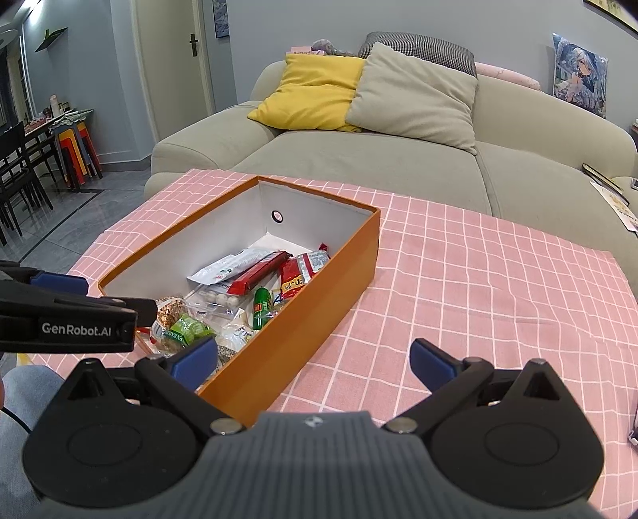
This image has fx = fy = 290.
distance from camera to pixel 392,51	0.905 meters
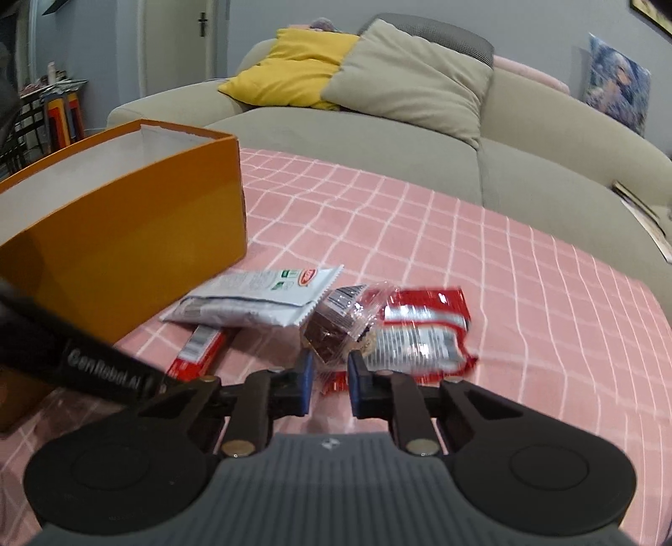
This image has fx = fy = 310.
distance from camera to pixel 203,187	0.220 meters
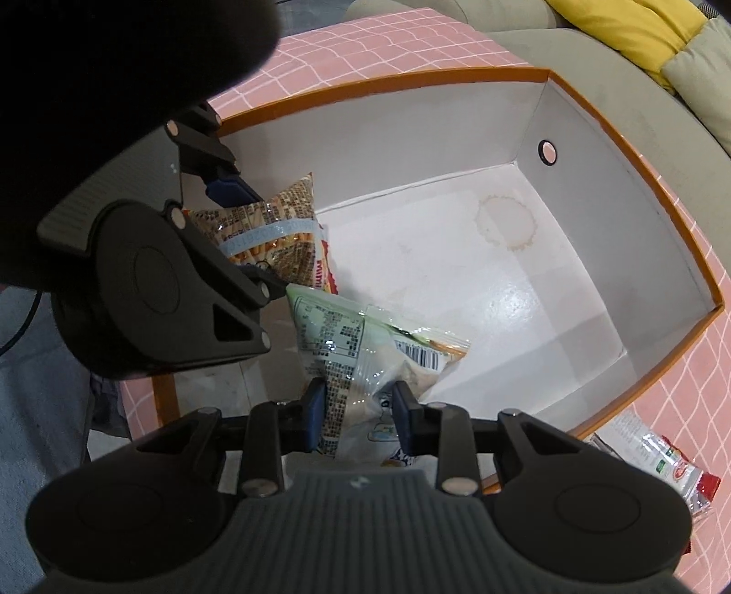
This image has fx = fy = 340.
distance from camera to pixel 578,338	0.233 meters
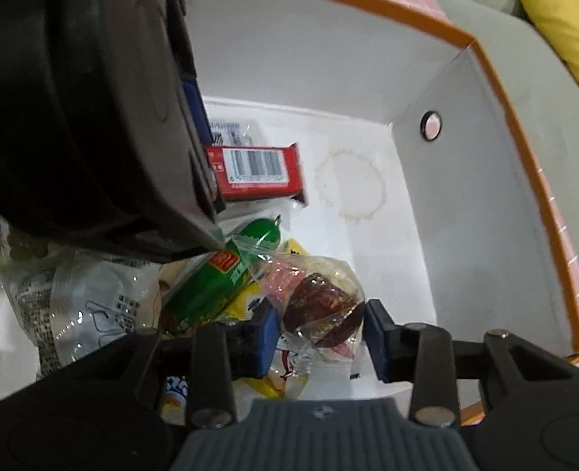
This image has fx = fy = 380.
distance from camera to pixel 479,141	0.224 meters
